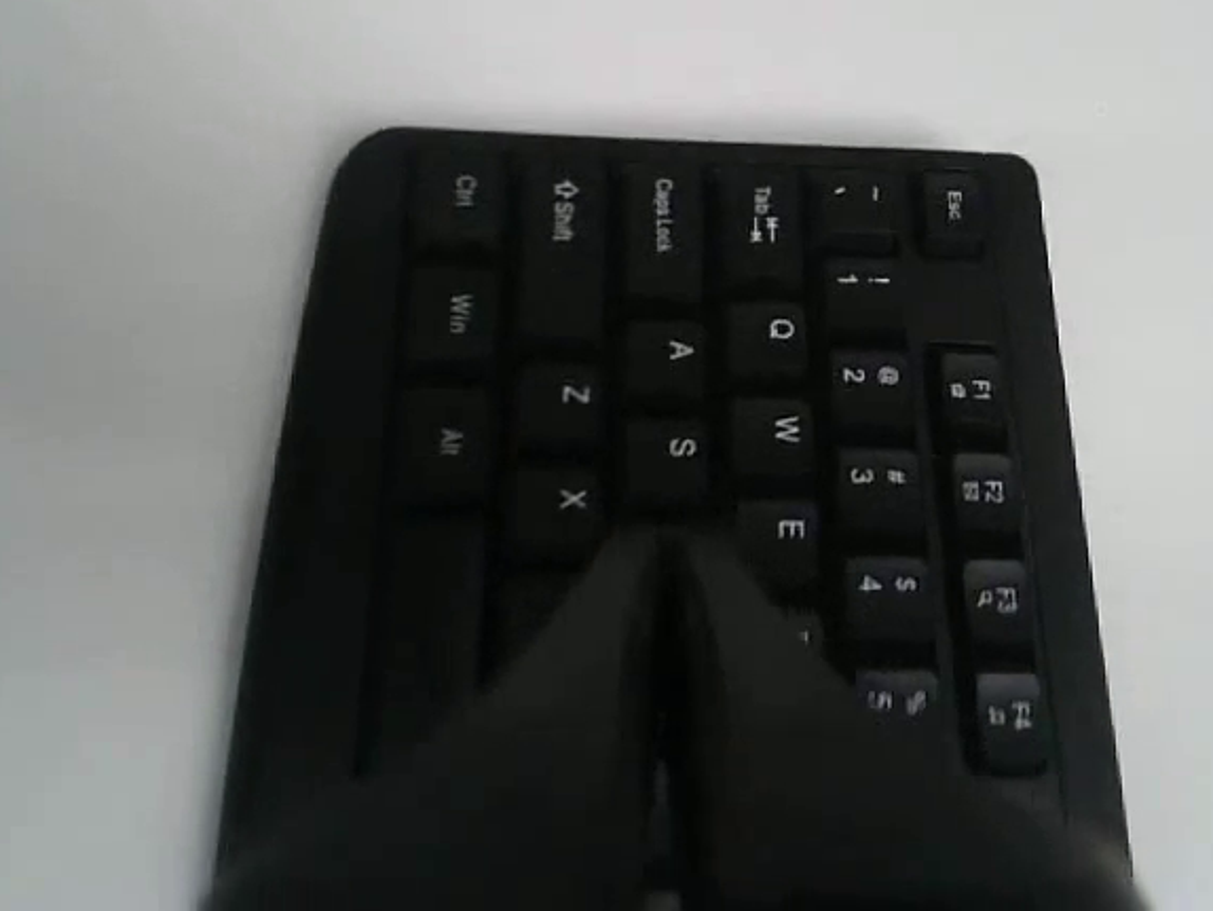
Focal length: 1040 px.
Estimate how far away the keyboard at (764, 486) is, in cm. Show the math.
Real span ≈ 14.3 cm
Endpoints: (272, 494), (1075, 482)
Span in the image = √((1075 - 272)² + (494 - 482)²) = 803 px
Depth = focal length · real span / span in the image = 1040 · 14.3 / 803 = 18.5 cm
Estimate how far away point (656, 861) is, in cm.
16.2
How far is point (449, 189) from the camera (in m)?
0.20
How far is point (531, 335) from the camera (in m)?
0.19
